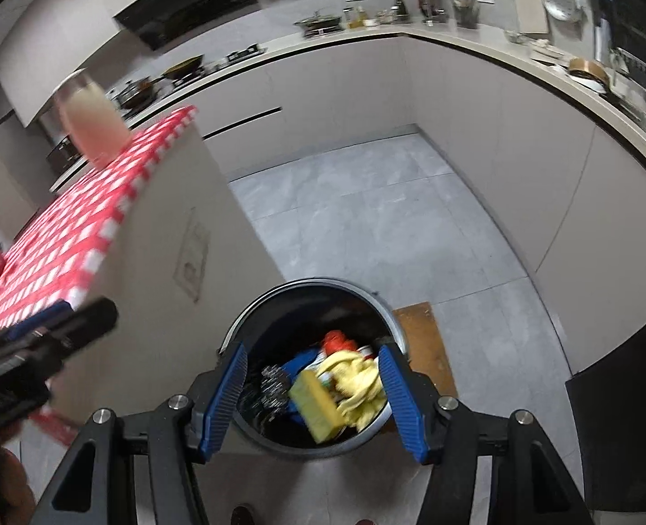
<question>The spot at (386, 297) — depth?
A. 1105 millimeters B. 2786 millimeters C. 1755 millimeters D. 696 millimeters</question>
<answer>A</answer>
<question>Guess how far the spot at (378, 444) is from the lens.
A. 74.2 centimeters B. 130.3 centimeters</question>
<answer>A</answer>
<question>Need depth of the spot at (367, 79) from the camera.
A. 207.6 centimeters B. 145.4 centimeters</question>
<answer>B</answer>
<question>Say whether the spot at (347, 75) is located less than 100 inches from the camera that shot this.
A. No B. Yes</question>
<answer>B</answer>
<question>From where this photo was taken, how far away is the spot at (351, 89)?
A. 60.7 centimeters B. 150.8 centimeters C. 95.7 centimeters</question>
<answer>B</answer>
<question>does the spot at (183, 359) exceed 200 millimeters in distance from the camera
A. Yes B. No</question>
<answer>A</answer>
